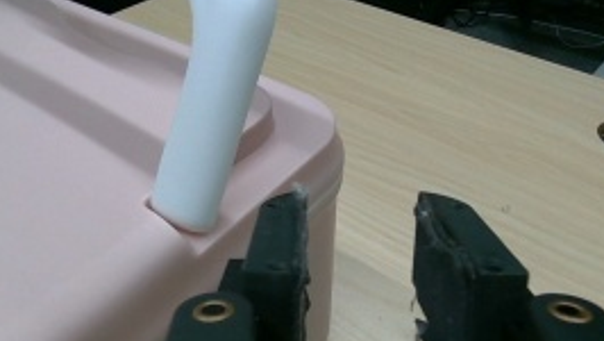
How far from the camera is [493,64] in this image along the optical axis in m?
0.494

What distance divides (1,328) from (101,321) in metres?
0.023

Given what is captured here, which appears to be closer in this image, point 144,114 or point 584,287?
point 144,114

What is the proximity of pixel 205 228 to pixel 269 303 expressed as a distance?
8.7 cm

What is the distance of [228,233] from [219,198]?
0.012 metres

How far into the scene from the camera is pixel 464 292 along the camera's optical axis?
0.242ft

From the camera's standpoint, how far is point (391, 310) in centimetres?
28.3

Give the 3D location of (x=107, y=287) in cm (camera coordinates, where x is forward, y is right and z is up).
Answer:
(13.7, -5.4, -3.3)

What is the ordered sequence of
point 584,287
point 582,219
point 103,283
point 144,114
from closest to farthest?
1. point 103,283
2. point 144,114
3. point 584,287
4. point 582,219

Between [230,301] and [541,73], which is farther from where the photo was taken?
[541,73]

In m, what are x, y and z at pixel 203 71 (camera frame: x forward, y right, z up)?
(0.145, -0.028, 0.028)

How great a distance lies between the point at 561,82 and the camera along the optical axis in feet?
1.524

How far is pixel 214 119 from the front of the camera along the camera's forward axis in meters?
0.148

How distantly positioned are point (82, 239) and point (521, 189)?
12.10 inches

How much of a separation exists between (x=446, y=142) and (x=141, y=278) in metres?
0.311

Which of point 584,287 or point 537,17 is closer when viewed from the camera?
point 584,287

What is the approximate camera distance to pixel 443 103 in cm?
44.3

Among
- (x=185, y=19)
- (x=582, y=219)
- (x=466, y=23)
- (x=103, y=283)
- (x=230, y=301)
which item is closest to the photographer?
(x=230, y=301)

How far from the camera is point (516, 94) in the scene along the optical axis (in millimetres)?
453

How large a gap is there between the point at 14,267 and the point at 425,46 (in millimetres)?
466

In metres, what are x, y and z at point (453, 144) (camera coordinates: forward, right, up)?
(0.398, 0.122, 0.021)

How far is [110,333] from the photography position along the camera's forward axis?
13.5 centimetres

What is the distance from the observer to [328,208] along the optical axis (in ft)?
0.665
